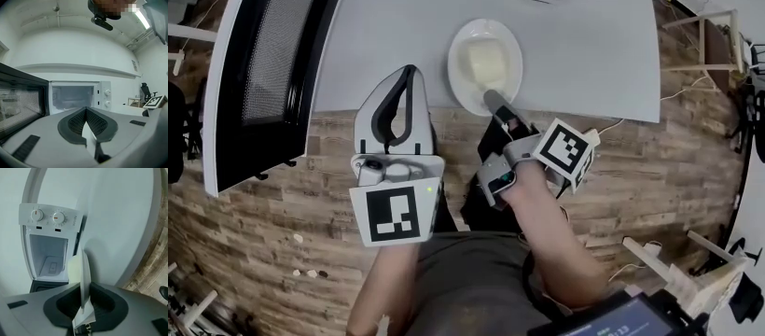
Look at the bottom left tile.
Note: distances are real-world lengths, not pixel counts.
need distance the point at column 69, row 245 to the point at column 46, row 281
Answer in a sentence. The real-world distance between the point at column 69, row 245 and the point at column 46, row 281 is approximately 27.8 centimeters.
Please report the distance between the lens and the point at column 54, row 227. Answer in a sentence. In this image, the depth of the point at column 54, row 227 is roughly 21.3 centimeters.
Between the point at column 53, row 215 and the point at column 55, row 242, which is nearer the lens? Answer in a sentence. Between the point at column 53, row 215 and the point at column 55, row 242, the nearer to the camera turns out to be the point at column 53, row 215.
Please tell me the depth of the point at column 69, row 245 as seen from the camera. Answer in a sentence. The point at column 69, row 245 is at a depth of 29.7 centimeters.
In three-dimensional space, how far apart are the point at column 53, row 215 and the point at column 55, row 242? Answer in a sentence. The real-world distance between the point at column 53, row 215 and the point at column 55, row 242 is approximately 39.5 centimeters.
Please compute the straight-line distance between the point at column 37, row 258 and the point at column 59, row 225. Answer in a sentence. distance from the point at column 37, row 258 to the point at column 59, row 225 is roughly 28.2 centimeters
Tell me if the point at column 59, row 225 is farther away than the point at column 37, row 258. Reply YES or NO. NO
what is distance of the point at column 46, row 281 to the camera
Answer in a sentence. The point at column 46, row 281 appears at a camera distance of 36.2 centimeters.
